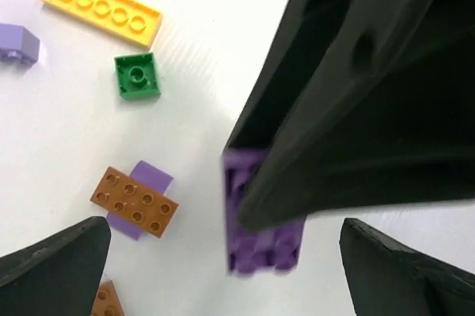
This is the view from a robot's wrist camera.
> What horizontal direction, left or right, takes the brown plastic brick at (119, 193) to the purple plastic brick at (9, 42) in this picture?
left
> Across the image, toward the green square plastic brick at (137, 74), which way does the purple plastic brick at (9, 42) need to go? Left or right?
right
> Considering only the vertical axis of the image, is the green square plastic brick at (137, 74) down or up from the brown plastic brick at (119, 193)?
up
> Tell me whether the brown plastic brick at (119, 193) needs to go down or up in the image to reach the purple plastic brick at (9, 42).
up
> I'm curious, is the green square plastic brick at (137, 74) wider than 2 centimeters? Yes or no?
yes
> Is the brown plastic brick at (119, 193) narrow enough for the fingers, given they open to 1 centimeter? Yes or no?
no
